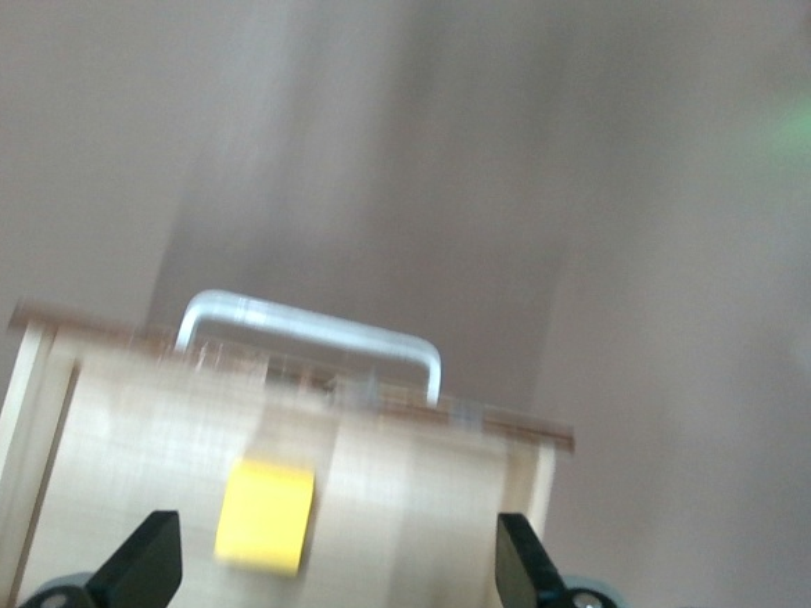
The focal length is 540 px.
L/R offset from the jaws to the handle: Left 7.0 centimetres
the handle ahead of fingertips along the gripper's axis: 32.3 centimetres
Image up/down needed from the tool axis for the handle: Up
